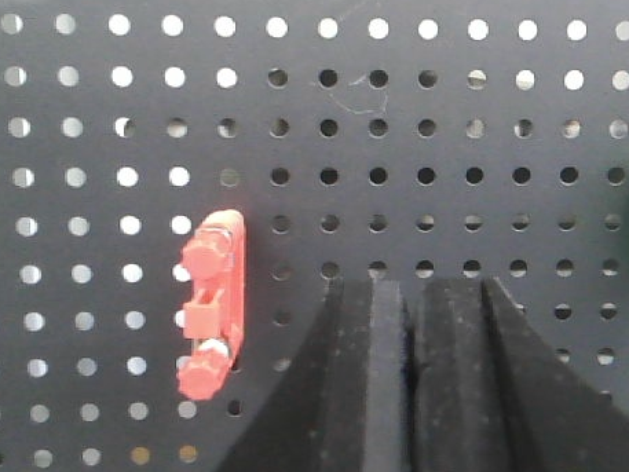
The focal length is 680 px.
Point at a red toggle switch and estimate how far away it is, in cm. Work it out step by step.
Pixel: (214, 255)
Opposite edges: (209, 398), (215, 213)
Span in the image = √((215 - 209)² + (398 - 213)²) = 185 px
Actual span ≈ 5.4 cm
Distance from the camera = focal length · actual span / span in the image = 680 · 5.4 / 185 = 19.8 cm
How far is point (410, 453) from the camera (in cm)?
7.3
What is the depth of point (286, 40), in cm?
21.4
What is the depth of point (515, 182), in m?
0.226
